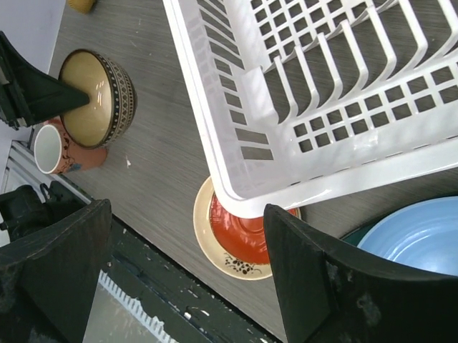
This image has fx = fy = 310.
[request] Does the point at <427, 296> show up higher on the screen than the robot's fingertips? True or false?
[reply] False
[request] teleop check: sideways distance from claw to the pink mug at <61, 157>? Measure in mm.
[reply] 205 mm left
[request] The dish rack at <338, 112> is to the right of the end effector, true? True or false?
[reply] True
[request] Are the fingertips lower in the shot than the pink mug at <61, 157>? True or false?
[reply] True
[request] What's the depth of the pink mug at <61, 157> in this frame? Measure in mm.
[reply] Approximately 493 mm
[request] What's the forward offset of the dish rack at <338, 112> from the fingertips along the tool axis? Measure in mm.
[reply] Approximately 190 mm
